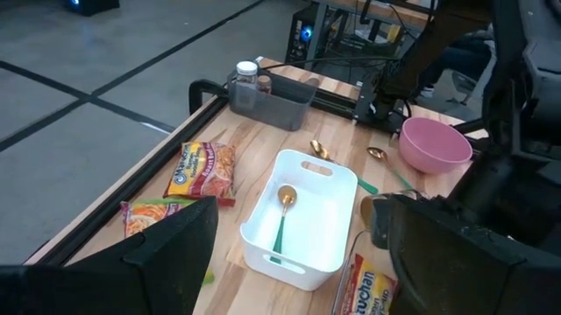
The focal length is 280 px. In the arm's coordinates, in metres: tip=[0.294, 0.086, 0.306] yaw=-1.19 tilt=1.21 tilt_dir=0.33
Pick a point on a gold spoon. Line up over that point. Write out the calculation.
Gold spoon: pixel (282, 214)
Where the gripper would land: below the image
Error right in the image ≈ 0.029 m
Error up in the image ≈ 0.233 m
Image right, in the arm's axes = (cos(yaw), sin(yaw)) = (cos(-1.19), sin(-1.19)) = (0.372, -0.928)
Image up, in the arm's axes = (-sin(yaw), cos(yaw)) = (0.928, 0.372)
Move = error right · image right + error up · image up = 0.029 · (0.372, -0.928) + 0.233 · (0.928, 0.372) = (0.227, 0.060) m
New position = tip + move = (0.294, 0.086) + (0.227, 0.060) = (0.521, 0.146) m
Distance to move = √(0.227² + 0.060²) = 0.235 m
Lined up before the move (within 0.02 m)? 0.235 ≥ 0.02, so no
